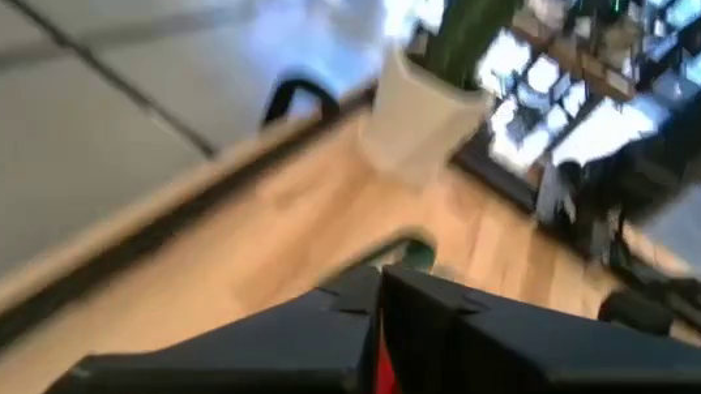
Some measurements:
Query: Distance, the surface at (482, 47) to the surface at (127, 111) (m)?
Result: 1.584
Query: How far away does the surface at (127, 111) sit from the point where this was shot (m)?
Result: 1.666
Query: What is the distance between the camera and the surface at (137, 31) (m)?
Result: 2.086
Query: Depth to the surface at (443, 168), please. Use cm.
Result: 64.3
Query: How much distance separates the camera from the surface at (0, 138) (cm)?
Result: 133.9
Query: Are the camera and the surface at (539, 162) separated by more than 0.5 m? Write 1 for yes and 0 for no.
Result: 1
